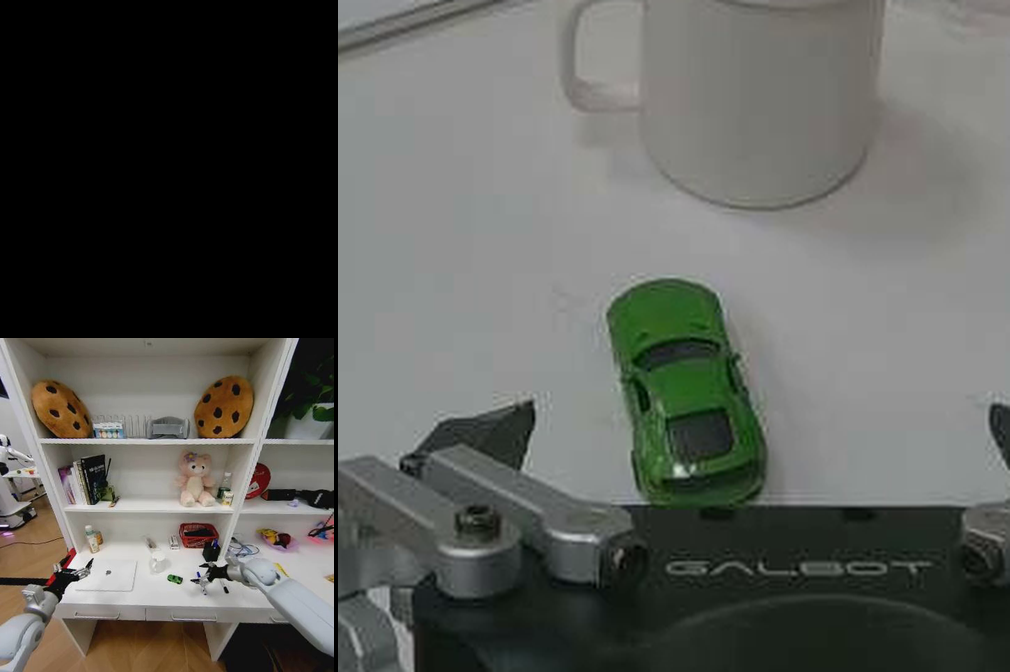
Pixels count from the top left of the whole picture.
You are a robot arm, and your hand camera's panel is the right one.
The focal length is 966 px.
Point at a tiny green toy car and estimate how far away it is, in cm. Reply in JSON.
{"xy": [685, 387], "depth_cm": 28.2}
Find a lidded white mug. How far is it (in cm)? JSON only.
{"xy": [767, 45], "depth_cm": 31.5}
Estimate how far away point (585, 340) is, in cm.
32.2
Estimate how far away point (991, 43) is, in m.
0.445
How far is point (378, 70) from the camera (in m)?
0.418
